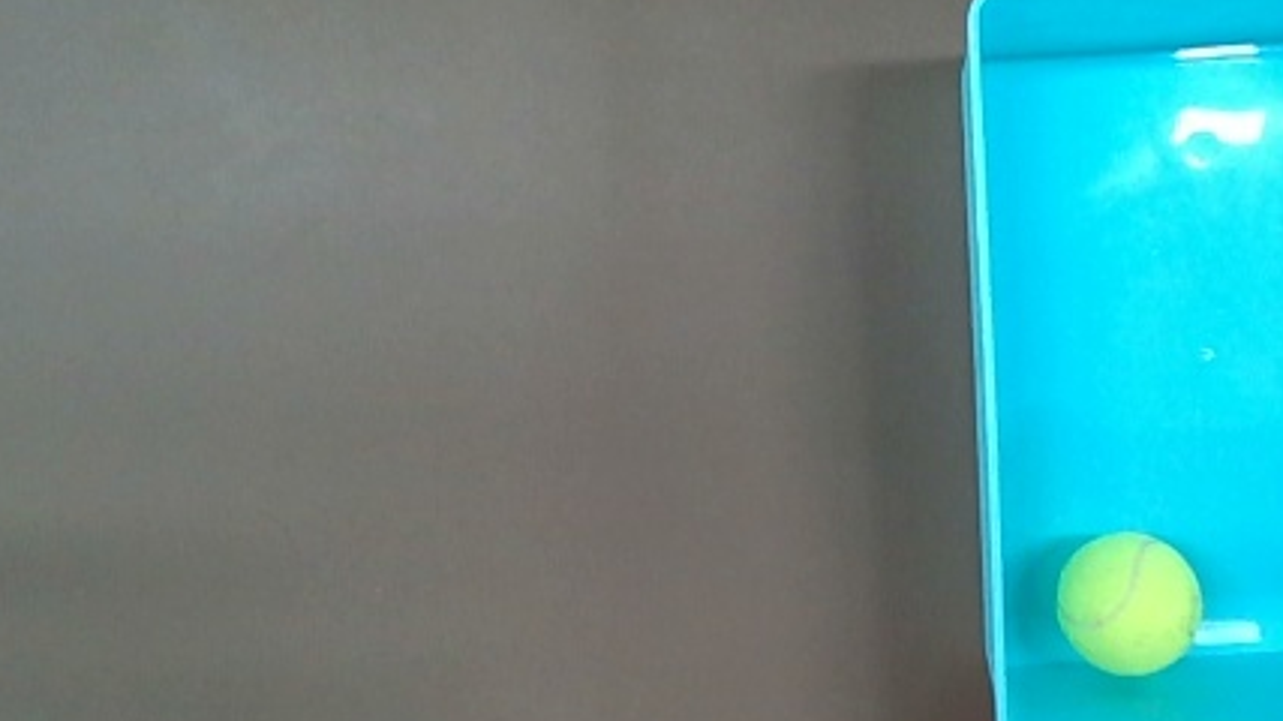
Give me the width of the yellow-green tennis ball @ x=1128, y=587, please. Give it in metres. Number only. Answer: 0.06
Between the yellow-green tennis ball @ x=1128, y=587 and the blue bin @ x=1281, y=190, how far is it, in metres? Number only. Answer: 0.20
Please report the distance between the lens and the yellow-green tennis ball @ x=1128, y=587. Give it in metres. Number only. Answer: 0.53
